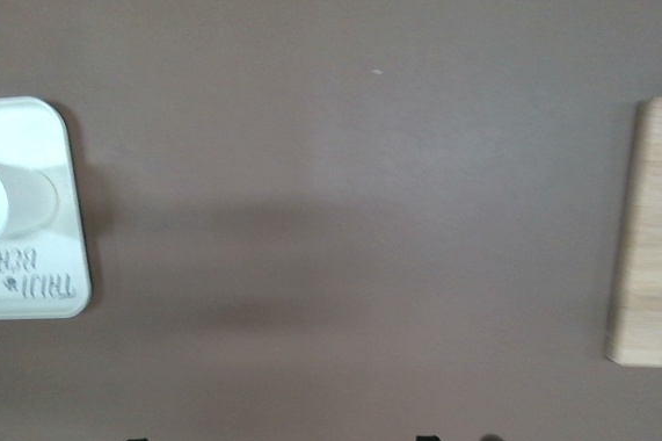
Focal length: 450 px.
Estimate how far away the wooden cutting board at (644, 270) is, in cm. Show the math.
Actual size ≈ 23.2 cm
Opposite edges: (644, 107), (644, 364)
Size in the image = 364 - 107 = 257 px
Depth = focal length · actual size / size in the image = 450 · 23.2 / 257 = 40.6 cm
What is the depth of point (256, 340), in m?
0.468
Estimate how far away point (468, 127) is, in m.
0.404
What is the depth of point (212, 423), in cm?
49.4
